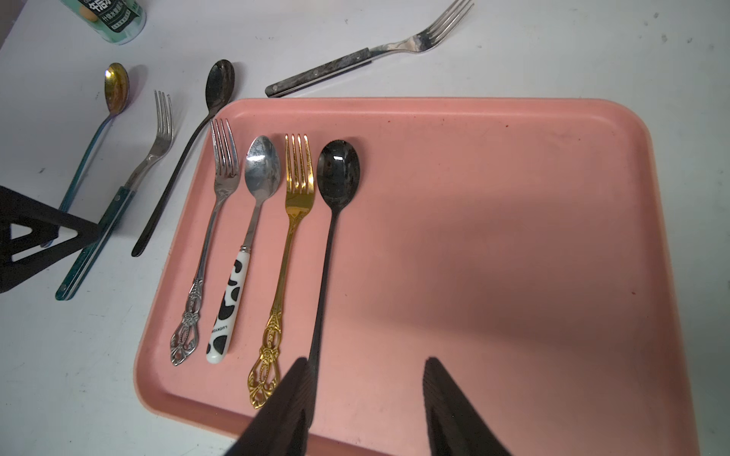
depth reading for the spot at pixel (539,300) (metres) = 0.184
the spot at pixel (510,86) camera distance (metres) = 0.235
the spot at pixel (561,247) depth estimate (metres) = 0.191
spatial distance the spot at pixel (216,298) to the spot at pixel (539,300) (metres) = 0.259
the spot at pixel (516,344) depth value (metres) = 0.179
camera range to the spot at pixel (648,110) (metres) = 0.209
